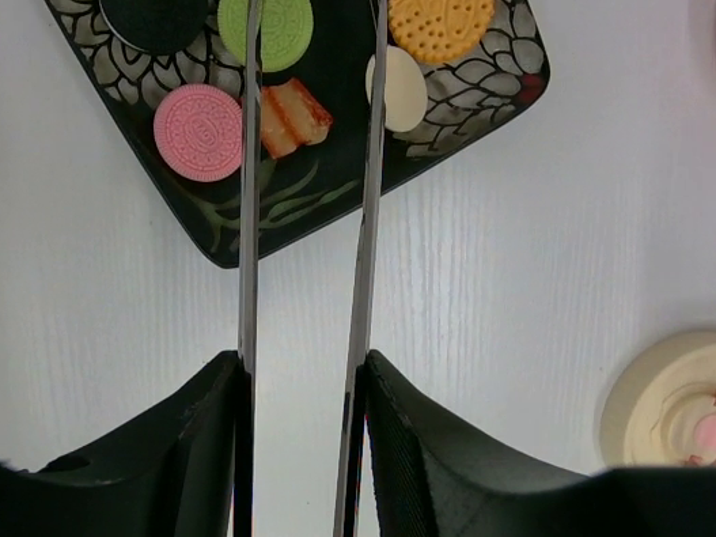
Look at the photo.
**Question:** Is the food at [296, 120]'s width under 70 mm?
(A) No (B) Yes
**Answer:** B

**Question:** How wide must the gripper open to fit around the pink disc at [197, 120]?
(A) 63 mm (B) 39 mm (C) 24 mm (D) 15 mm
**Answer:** B

